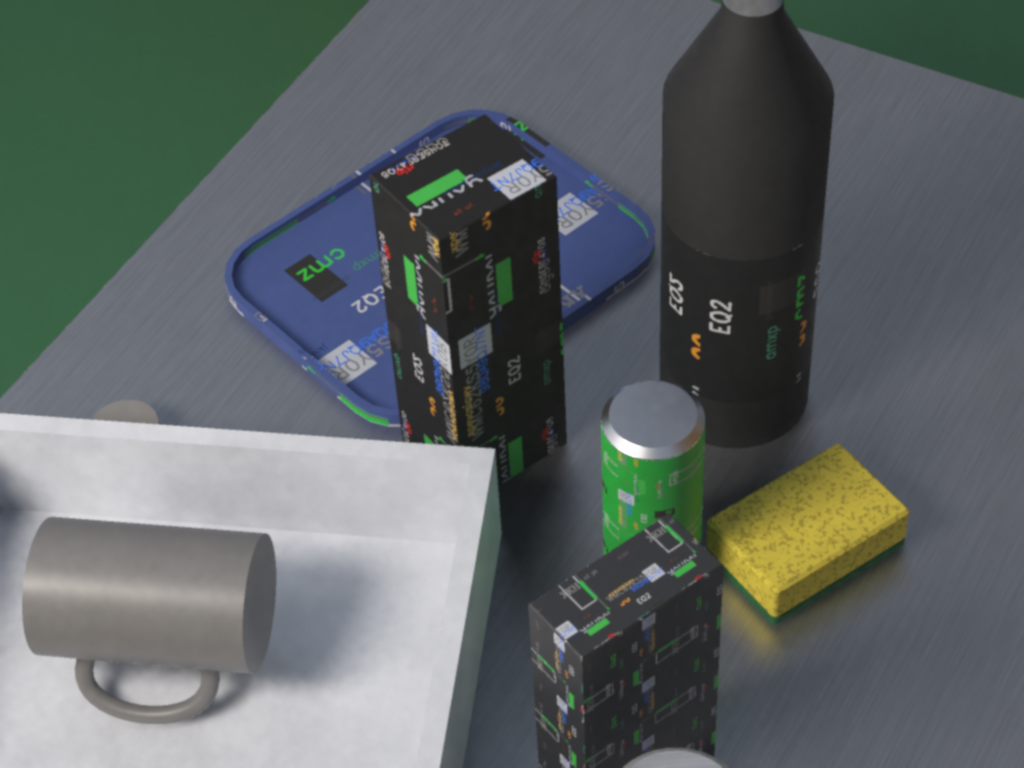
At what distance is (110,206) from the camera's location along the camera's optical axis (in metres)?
2.369

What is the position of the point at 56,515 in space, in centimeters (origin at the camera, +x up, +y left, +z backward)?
(-7.5, 26.1, -125.7)

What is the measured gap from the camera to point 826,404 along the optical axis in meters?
1.291

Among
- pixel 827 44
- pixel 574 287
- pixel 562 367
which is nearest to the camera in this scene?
pixel 562 367

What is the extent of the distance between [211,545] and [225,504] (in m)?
0.117

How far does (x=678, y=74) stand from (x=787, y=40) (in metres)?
0.062

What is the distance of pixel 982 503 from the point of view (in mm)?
1237

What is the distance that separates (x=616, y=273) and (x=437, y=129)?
17.5 cm

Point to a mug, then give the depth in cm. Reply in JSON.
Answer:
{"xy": [149, 604], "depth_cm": 110.3}

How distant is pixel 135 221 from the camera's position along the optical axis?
235.2 centimetres

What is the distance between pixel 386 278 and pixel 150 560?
0.198 metres

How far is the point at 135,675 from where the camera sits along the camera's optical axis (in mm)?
1182

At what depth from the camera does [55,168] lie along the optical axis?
2.413m

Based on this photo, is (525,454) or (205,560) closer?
(205,560)

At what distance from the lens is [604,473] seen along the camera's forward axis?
1.139m

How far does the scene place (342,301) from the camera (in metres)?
1.359

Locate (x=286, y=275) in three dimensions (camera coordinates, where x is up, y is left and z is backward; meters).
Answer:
(0.068, 0.142, -1.376)

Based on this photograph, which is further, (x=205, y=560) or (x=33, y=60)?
(x=33, y=60)
